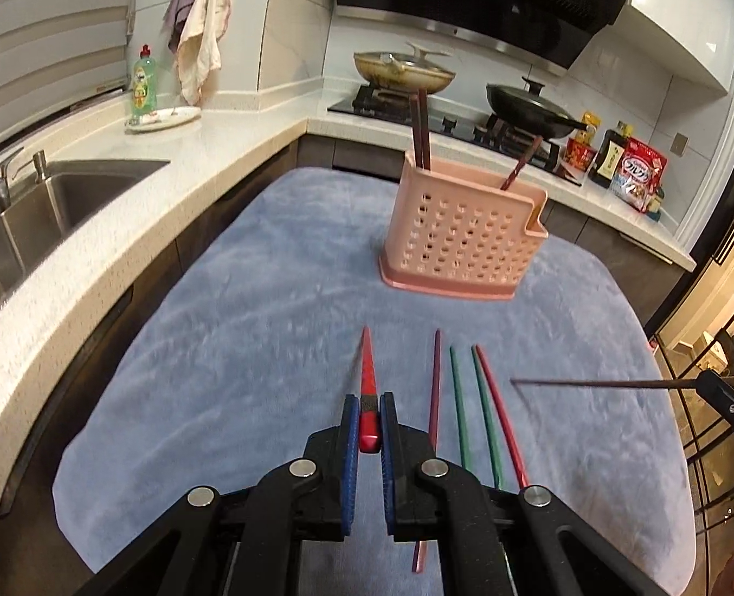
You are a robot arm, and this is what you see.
The estimated distance from the white speckled counter at x=96, y=219 to pixel x=499, y=380 is 51.0 cm.
Between the blue plush cloth at x=270, y=344 and pixel x=150, y=187, the one that comes first in depth is the blue plush cloth at x=270, y=344.
Looking through the camera, the white speckled counter at x=96, y=219 is about 30.7 cm away.
The distance from the camera to pixel x=499, y=380 is 31.9 cm.
The distance between the lens and pixel x=599, y=164 is 91.6 cm.
The distance from the camera to pixel x=107, y=155 is 47.0 cm.
